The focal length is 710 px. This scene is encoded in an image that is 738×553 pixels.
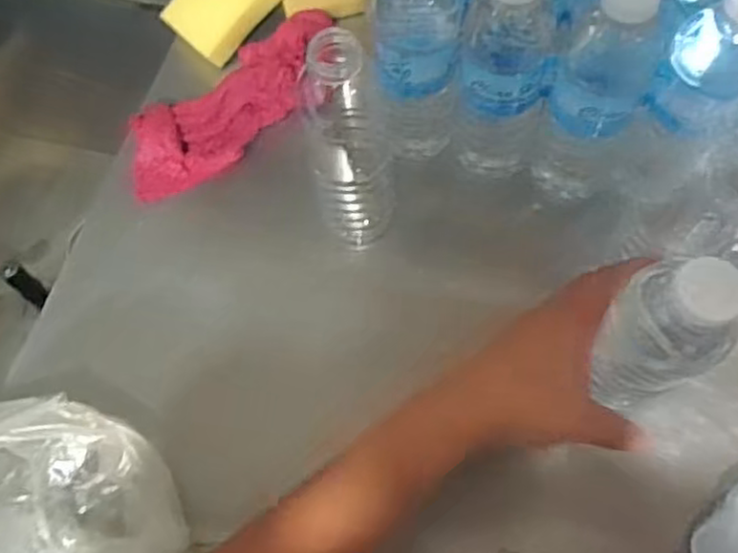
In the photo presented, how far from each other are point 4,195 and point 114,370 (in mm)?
617

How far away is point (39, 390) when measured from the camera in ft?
1.781

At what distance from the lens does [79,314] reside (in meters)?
0.565

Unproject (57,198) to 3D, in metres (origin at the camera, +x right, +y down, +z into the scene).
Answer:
(-0.477, -0.124, 1.072)

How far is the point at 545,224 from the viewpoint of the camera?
591mm

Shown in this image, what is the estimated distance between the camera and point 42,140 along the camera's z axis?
1.069 meters

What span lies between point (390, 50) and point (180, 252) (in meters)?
0.253

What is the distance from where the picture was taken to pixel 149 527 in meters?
0.481

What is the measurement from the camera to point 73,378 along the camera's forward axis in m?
0.550

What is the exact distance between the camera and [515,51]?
0.456 meters

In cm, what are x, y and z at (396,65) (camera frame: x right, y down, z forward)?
(1.8, -14.6, 47.5)

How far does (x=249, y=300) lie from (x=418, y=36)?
0.267 meters

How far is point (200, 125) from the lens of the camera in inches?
24.05

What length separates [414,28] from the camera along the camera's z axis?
0.459 m

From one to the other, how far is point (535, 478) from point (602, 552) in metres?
0.059

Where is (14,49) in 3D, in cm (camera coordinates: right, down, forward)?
(-52.0, -33.6, 100.5)

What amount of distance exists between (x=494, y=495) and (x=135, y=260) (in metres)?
0.333
